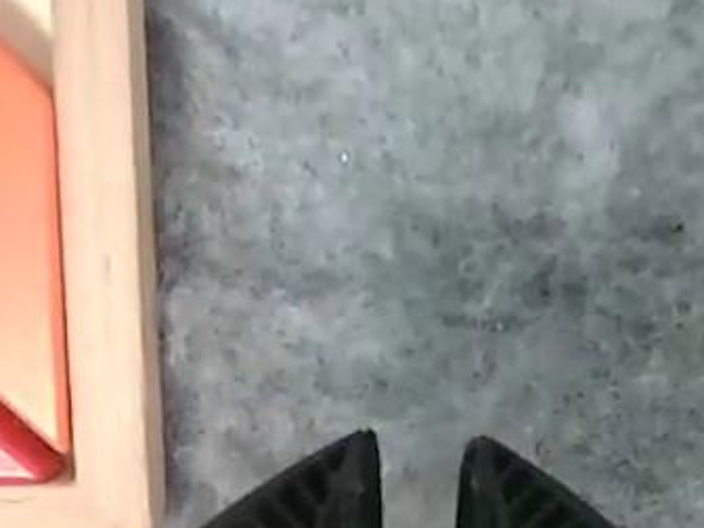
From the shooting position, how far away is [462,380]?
13.9 centimetres

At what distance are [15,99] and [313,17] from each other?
0.041 metres

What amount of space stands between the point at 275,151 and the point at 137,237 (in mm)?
23

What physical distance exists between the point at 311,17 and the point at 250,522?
70mm

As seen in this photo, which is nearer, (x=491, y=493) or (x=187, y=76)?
(x=491, y=493)

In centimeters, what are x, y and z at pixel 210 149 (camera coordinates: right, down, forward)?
(-2.0, -1.6, 14.0)

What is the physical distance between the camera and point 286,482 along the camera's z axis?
11.6 centimetres

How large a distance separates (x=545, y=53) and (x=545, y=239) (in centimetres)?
2.7

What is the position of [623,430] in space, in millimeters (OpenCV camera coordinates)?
(41, 25, 138)

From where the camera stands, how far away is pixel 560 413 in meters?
0.138

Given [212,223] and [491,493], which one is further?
[212,223]

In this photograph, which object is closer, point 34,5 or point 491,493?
point 491,493

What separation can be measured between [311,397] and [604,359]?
44 millimetres

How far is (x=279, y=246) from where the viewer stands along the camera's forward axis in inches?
5.50

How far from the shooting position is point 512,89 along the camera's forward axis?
0.135m

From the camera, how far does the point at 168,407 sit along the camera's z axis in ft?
0.466

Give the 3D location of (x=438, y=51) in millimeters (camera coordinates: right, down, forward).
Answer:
(12, -30, 136)

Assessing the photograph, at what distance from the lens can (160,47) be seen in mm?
139

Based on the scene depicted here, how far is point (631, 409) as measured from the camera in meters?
0.138

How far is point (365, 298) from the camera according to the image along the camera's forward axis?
139mm

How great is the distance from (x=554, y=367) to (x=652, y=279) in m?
0.020
